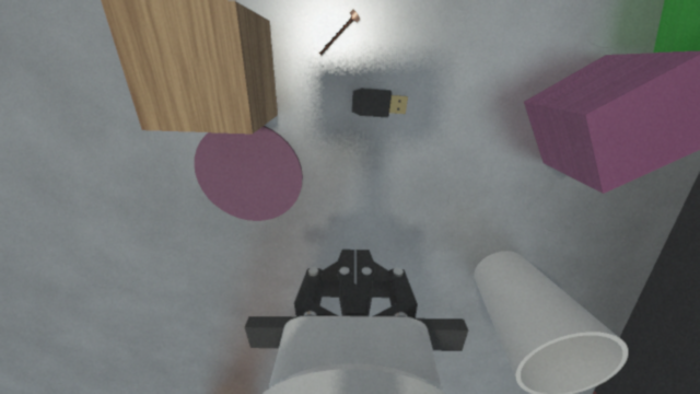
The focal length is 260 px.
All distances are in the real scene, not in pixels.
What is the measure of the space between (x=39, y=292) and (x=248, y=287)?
0.714ft

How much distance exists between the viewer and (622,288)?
27.8cm

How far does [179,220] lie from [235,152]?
0.090 metres

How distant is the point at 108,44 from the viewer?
175 millimetres

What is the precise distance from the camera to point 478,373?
34.5 centimetres

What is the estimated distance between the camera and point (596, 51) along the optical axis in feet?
0.587

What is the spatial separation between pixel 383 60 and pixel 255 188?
13.8 cm

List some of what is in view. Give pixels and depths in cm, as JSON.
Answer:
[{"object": "coaster", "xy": [248, 173], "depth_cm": 21.2}, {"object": "bolt", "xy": [338, 33], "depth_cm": 16.8}, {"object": "cup", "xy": [544, 322], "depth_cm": 18.0}, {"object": "USB stick", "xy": [377, 103], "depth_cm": 18.4}, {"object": "block", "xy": [195, 64], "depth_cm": 12.8}]

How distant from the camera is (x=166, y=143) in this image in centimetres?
20.5

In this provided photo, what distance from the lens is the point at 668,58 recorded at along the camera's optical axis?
0.461ft

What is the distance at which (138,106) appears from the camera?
0.447 ft

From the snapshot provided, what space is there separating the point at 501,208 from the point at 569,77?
4.24 inches

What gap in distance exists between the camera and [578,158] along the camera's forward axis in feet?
0.553

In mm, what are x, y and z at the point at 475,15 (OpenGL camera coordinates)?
(80, 116, -169)

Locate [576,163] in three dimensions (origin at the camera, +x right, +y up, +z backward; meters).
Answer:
(0.149, 0.022, -0.173)

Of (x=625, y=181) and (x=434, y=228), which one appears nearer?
(x=625, y=181)

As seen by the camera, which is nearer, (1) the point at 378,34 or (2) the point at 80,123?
(1) the point at 378,34

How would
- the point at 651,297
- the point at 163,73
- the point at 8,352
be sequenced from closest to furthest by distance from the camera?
1. the point at 163,73
2. the point at 8,352
3. the point at 651,297
